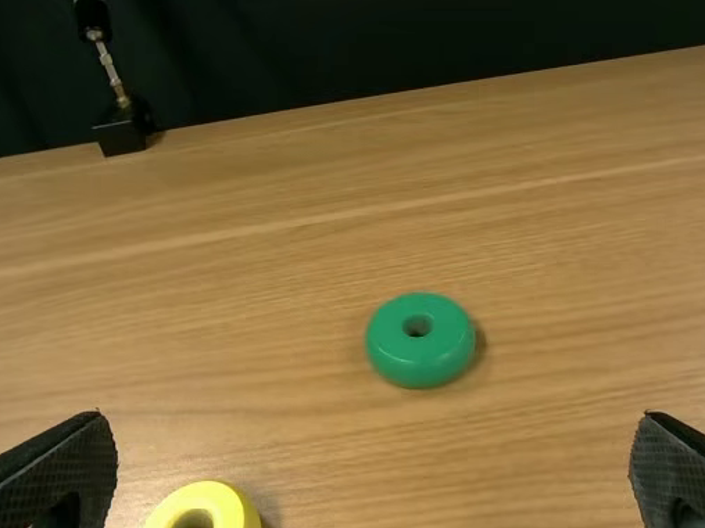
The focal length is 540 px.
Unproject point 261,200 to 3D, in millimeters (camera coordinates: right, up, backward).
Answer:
(-76, 54, -454)

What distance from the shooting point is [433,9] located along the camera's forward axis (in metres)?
0.633

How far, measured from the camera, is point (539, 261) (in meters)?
0.341

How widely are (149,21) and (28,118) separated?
220 millimetres

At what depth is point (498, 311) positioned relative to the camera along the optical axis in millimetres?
313

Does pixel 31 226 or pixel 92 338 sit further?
pixel 31 226

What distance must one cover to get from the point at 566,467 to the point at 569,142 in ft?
1.012

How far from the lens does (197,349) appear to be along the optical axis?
0.327 meters

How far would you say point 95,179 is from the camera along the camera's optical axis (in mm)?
536

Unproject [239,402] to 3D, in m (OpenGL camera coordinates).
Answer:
(-0.060, -0.074, -0.291)

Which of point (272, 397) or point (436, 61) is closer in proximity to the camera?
point (272, 397)

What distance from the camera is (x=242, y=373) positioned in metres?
0.307

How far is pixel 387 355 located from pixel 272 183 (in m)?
0.247

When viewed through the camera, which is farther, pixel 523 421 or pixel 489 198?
pixel 489 198

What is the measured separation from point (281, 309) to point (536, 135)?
28.5cm

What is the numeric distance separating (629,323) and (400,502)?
0.158m

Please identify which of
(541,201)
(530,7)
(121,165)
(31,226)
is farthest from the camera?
(530,7)

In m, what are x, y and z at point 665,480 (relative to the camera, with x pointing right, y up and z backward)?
(0.049, -0.034, -0.083)

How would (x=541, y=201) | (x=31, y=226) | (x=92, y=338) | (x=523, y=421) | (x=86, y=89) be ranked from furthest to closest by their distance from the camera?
(x=86, y=89)
(x=31, y=226)
(x=541, y=201)
(x=92, y=338)
(x=523, y=421)

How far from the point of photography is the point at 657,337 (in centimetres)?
27.9

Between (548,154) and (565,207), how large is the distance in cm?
8.0

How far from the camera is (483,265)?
346mm

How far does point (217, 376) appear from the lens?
30.8 cm
